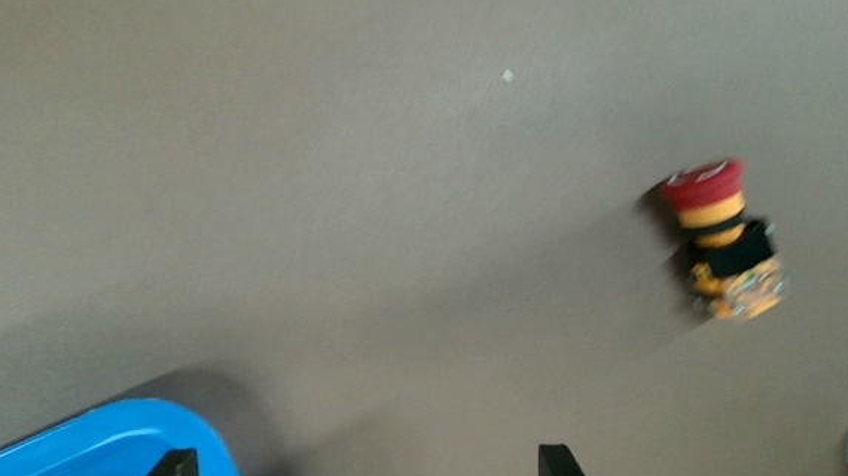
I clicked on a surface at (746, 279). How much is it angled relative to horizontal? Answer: 5°
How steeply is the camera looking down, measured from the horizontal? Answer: 76°
